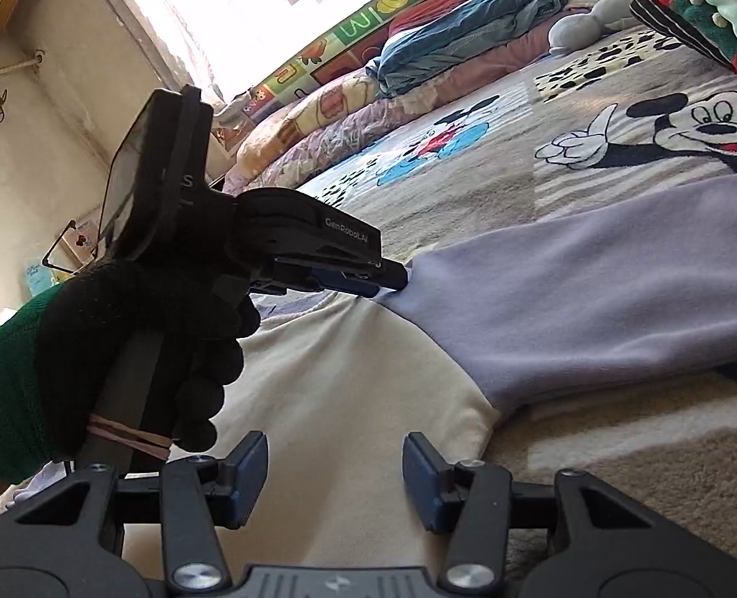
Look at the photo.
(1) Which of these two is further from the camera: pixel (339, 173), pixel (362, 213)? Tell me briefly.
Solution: Pixel (339, 173) is deeper.
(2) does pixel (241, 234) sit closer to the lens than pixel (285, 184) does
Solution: Yes.
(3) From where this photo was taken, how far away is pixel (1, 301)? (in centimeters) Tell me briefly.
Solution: It's roughly 154.5 centimeters from the lens.
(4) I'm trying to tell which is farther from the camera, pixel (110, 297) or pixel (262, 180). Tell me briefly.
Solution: Pixel (262, 180) is deeper.
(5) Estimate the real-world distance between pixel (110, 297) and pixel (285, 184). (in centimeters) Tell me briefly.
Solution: Close to 125.9 centimeters.
